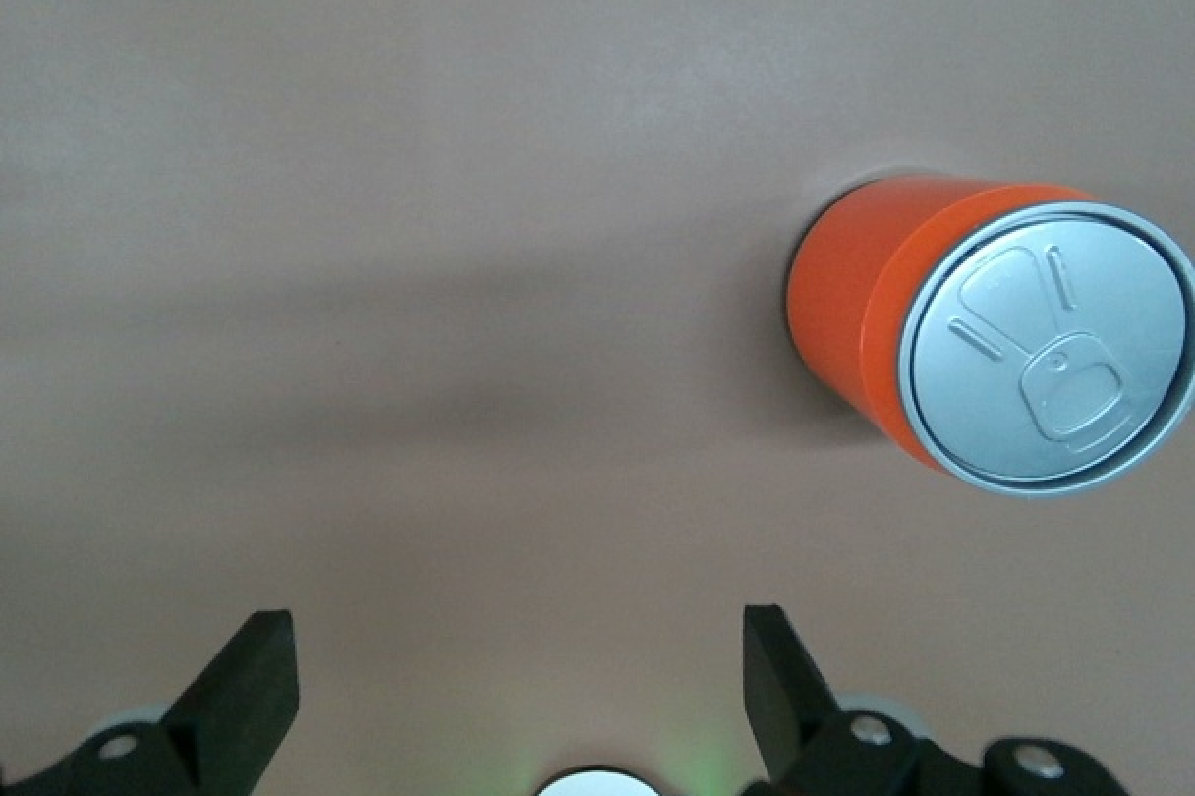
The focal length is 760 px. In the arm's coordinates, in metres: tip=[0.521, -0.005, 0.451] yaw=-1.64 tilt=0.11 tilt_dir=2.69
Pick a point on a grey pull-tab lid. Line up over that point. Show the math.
Grey pull-tab lid: pixel (1048, 346)
Where the gripper would land: (575, 289)
Offset right in the image ≈ 0.259 m
Offset up in the image ≈ 0.001 m
Image right, in the arm's axes = (cos(yaw), sin(yaw)) = (cos(-1.64), sin(-1.64)) = (-0.069, -0.998)
Image up, in the arm's axes = (-sin(yaw), cos(yaw)) = (0.998, -0.069)
Move = offset right × image right + offset up × image up = 0.259 × (-0.069, -0.998) + 0.001 × (0.998, -0.069) = (-0.017, -0.259) m
Target = tip + move = (0.521, -0.005) + (-0.017, -0.259) = (0.504, -0.264) m
Length of the move = √((-0.017)² + (-0.259)²) = 0.260 m
Lined up before the move (within 0.02 m)? 0.260 ≥ 0.02, so no
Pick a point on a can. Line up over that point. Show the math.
Can: pixel (1005, 323)
Where the gripper would land: (575, 289)
Offset right in the image ≈ 0.235 m
Offset up in the image ≈ 0.013 m (measured parallel to the ground, though from here the point appears below the landing spot)
Image right, in the arm's axes = (cos(yaw), sin(yaw)) = (cos(-1.64), sin(-1.64)) = (-0.069, -0.998)
Image up, in the arm's axes = (-sin(yaw), cos(yaw)) = (0.998, -0.069)
Move = offset right × image right + offset up × image up = 0.235 × (-0.069, -0.998) + 0.013 × (0.998, -0.069) = (-0.003, -0.235) m
Target = tip + move = (0.521, -0.005) + (-0.003, -0.235) = (0.518, -0.240) m
Length of the move = √((-0.003)² + (-0.235)²) = 0.235 m
Lined up before the move (within 0.02 m)? 0.235 ≥ 0.02, so no
